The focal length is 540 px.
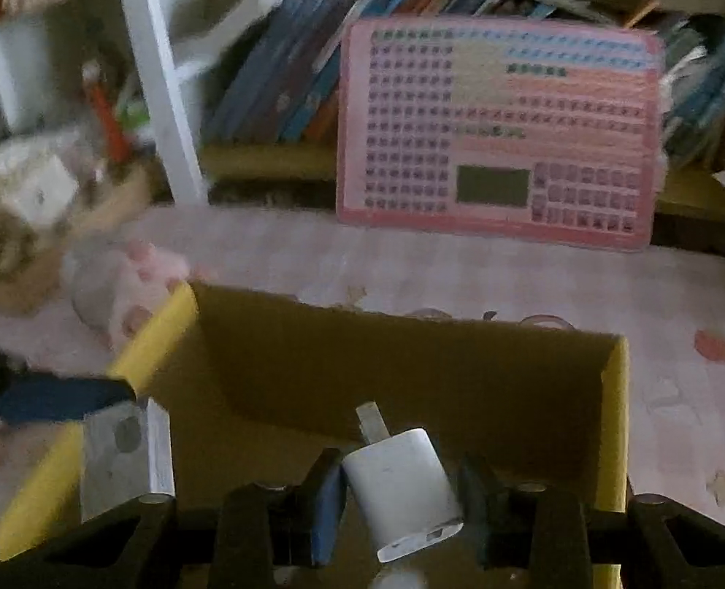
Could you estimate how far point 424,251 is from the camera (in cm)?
51.2

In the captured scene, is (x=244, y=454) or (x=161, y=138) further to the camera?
(x=161, y=138)

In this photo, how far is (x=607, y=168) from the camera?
470 millimetres

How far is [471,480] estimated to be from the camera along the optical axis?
11.8 centimetres

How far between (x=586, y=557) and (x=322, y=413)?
0.275m

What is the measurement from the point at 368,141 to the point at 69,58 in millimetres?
716

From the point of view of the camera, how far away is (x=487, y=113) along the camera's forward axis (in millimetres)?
494

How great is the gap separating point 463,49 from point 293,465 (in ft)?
1.326

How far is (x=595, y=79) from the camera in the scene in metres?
0.453

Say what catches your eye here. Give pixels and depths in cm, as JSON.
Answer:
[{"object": "pink keypad board", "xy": [501, 133], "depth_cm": 49.4}, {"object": "white charger plug", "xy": [407, 487], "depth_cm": 12.8}]

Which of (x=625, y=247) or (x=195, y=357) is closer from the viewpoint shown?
(x=195, y=357)

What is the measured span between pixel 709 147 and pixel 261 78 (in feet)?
1.723

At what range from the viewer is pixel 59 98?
2.817 feet

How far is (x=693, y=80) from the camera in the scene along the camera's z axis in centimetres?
45.7

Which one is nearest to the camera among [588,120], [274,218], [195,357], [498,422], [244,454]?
[498,422]

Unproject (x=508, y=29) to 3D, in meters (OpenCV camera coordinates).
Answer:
(0.136, -0.258, 0.469)

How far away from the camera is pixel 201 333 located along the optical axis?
1.047 feet

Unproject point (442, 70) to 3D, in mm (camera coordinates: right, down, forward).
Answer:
(75, -220, 498)
